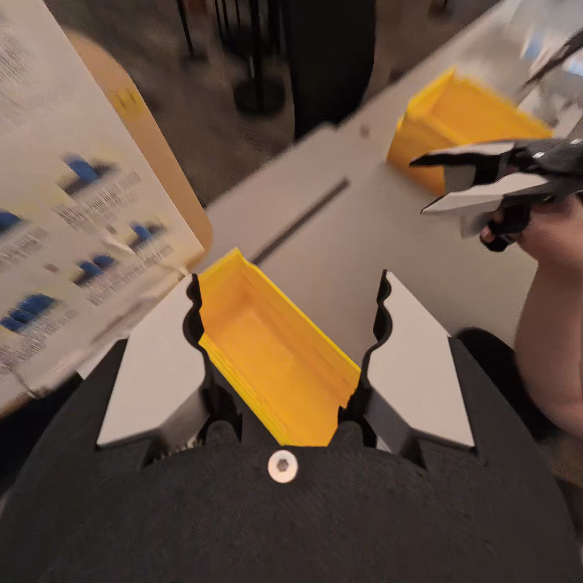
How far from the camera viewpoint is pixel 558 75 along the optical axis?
0.80 meters

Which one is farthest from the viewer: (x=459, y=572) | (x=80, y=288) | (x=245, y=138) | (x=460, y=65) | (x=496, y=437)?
(x=245, y=138)

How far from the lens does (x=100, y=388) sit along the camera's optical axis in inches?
2.75

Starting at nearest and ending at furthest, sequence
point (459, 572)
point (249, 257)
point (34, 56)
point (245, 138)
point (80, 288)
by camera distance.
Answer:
point (459, 572) → point (34, 56) → point (80, 288) → point (249, 257) → point (245, 138)

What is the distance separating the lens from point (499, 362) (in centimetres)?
43.6

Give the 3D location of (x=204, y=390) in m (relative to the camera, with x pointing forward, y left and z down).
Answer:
(0.071, 0.025, 0.028)

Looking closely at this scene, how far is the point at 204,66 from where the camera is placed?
76.03 inches

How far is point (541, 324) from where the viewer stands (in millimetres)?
332

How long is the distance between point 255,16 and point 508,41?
125.7 cm

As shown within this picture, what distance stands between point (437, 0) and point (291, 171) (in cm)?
365.9

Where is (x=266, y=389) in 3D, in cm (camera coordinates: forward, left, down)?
(38.6, 3.9, 15.1)

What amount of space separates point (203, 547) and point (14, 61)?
0.30 m

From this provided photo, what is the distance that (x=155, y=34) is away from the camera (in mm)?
2053

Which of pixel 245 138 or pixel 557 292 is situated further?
pixel 245 138

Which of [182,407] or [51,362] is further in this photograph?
[51,362]

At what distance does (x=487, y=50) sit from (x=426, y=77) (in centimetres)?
33.7

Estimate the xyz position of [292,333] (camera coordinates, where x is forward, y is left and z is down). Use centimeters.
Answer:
(36.1, 0.0, 6.1)

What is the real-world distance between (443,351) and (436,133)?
2.126ft

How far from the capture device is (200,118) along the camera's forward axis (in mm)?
1711

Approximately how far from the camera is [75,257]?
9.84 inches

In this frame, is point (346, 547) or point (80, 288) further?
point (80, 288)

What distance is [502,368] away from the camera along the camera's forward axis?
0.43 m

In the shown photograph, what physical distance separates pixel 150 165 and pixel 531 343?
21.14 inches
